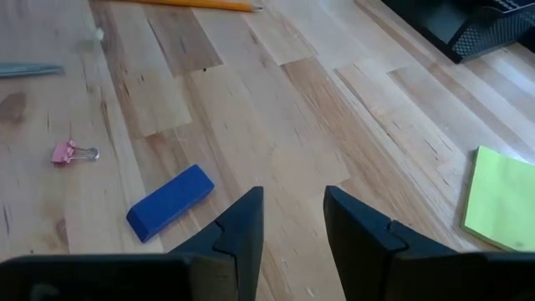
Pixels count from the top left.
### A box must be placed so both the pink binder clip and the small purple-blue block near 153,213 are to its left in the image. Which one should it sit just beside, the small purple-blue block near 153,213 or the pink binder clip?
The small purple-blue block

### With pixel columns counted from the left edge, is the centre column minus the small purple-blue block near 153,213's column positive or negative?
Positive

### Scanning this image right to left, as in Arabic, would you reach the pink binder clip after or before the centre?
After

